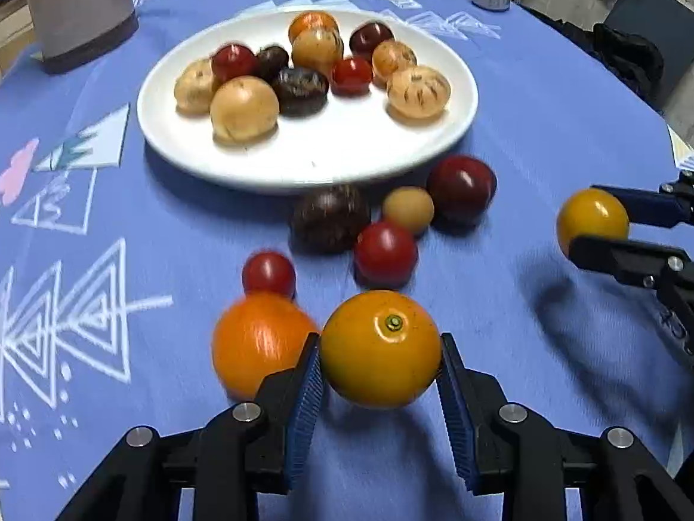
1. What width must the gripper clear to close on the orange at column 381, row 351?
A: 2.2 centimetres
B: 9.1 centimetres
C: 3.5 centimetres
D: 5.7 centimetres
C
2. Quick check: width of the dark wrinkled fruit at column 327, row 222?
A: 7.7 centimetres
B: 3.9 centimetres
B
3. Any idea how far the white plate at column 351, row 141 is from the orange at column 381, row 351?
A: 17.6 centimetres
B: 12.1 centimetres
A
